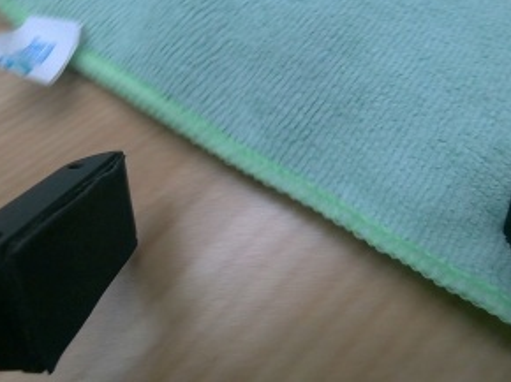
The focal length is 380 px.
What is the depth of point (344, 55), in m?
0.103
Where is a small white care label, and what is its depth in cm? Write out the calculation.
Pixel: (30, 51)
Endpoints: (14, 71), (36, 16)
Size in the image = √((36 − 14)² + (71 − 16)²) = 59 px
Actual size ≈ 1.8 cm
Depth = focal length × actual size / size in the image = 380 × 1.8 / 59 = 11.6 cm
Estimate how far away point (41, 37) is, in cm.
10.8
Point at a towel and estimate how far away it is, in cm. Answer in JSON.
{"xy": [369, 78], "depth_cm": 10.1}
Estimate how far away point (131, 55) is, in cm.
10.6
